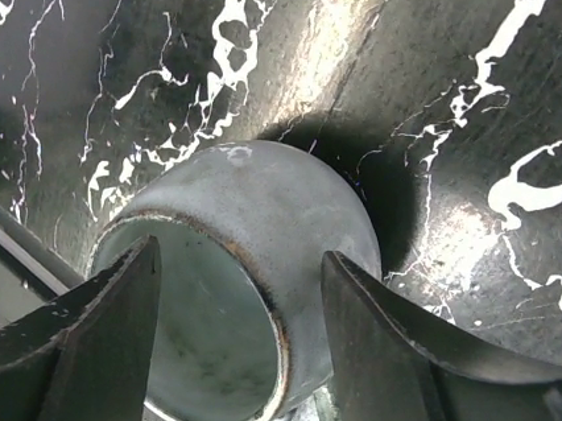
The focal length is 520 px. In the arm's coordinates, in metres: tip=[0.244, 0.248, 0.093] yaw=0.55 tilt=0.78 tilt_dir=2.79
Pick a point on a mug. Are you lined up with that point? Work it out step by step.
Mug: at (263, 213)
Spot straight below the gripper: (235, 258)
Gap right in the image ≈ 0.002 m
Gap up in the image ≈ 0.011 m
Image right, in the arm's axes = (cos(yaw), sin(yaw)) = (cos(0.55), sin(0.55)) = (0.853, 0.523)
Image up, in the arm's axes = (-sin(yaw), cos(yaw)) = (-0.523, 0.853)
Move = gap right × image right + gap up × image up = 0.002 × (0.853, 0.523) + 0.011 × (-0.523, 0.853) = (-0.004, 0.010) m
New position = tip + move = (0.244, 0.248) + (-0.004, 0.010) = (0.240, 0.258) m
Distance to move = √((-0.004)² + 0.010²) = 0.011 m
Lined up (within 0.02 m)? 0.011 < 0.02, so yes
